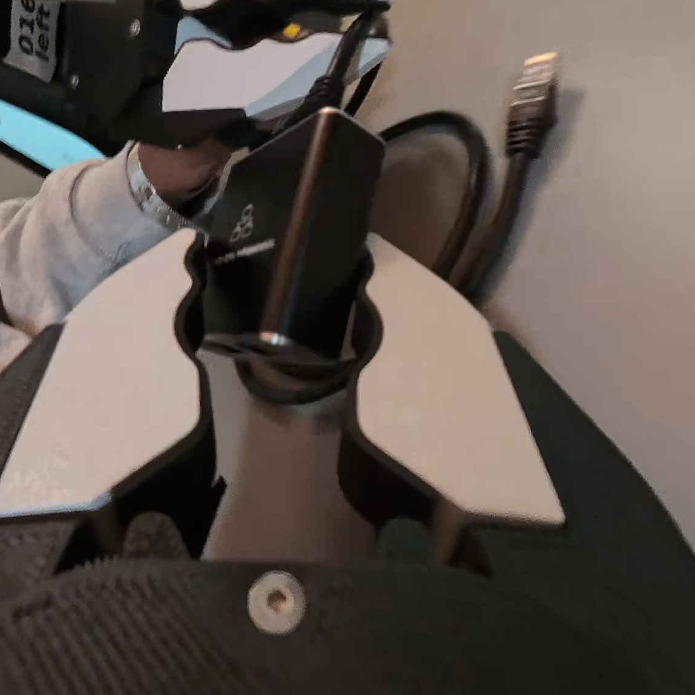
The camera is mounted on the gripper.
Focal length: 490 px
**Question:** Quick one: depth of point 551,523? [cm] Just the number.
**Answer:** 7

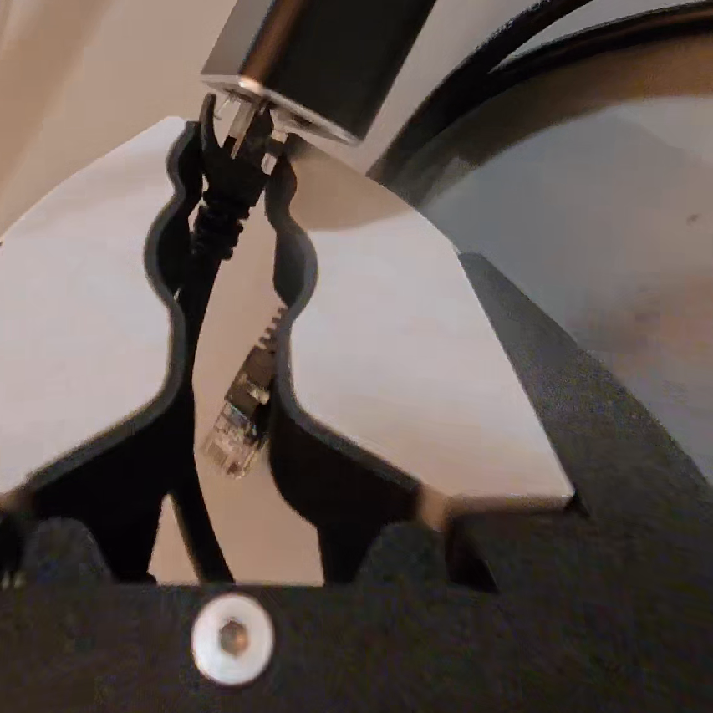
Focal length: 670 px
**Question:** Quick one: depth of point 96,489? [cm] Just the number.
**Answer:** 7

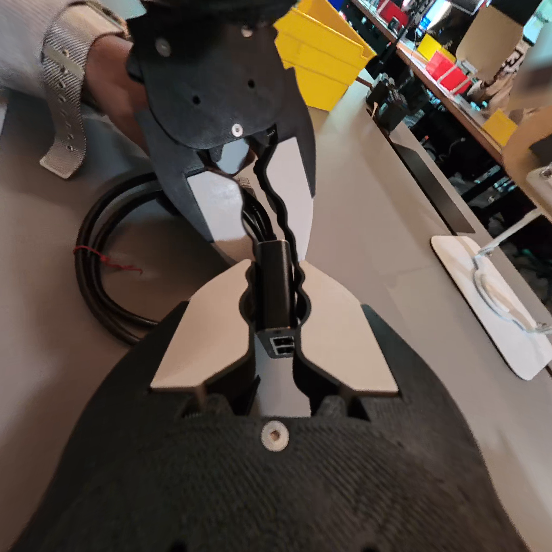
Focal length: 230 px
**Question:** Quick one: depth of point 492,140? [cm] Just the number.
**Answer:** 141

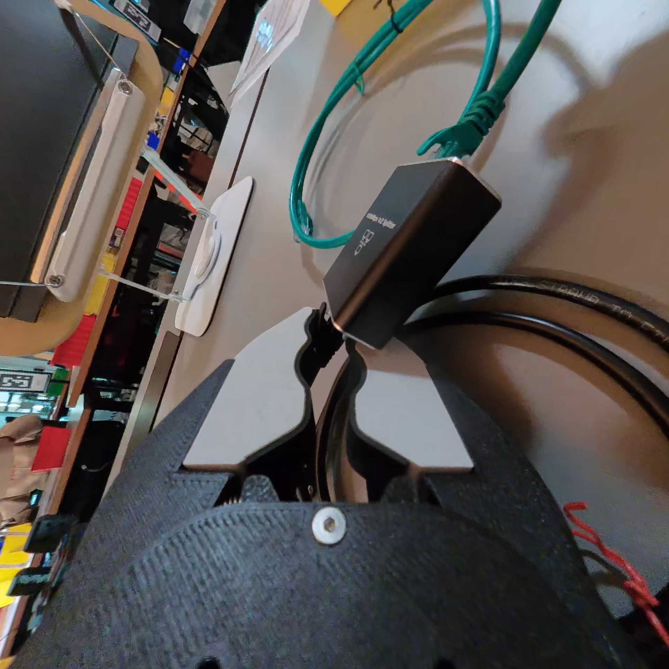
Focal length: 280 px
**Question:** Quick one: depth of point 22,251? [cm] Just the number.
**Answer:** 24

